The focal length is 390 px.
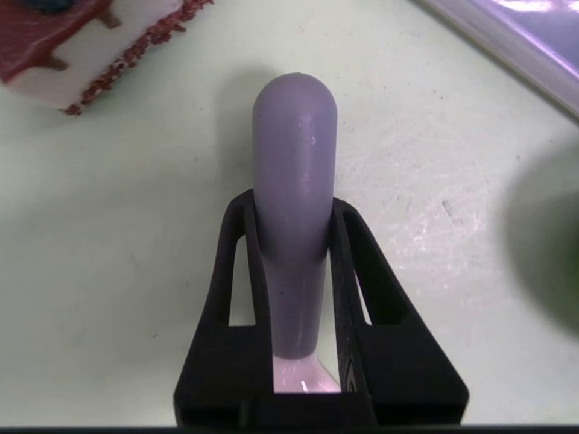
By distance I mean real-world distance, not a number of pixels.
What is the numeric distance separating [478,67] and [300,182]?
7.8 cm

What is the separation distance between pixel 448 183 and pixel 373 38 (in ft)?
0.18

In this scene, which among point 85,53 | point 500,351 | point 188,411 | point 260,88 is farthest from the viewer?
point 500,351

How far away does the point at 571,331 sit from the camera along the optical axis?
157 mm

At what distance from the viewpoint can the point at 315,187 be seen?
0.362ft

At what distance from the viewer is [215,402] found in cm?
6.6

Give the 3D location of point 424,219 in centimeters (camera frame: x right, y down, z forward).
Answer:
(4.8, 0.1, 14.3)

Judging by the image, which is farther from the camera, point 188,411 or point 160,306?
point 160,306

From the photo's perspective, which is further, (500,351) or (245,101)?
(500,351)

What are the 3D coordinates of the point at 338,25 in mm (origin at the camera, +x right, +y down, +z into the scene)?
(16, -62, 127)

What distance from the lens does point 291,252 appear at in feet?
0.38

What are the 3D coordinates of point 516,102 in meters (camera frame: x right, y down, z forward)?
(0.078, -0.039, 0.139)

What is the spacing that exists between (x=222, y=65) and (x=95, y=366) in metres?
0.12

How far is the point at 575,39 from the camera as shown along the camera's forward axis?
12.3cm

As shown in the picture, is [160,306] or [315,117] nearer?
[315,117]

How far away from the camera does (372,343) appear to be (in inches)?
3.09

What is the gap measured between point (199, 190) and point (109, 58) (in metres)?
0.05

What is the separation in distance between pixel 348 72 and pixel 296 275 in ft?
0.23

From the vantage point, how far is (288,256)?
11.7 centimetres

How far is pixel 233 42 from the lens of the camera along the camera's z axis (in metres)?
0.12

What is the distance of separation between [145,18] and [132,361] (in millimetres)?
115

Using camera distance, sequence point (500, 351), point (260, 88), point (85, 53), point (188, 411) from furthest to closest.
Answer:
1. point (500, 351)
2. point (260, 88)
3. point (85, 53)
4. point (188, 411)

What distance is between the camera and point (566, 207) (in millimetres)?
148
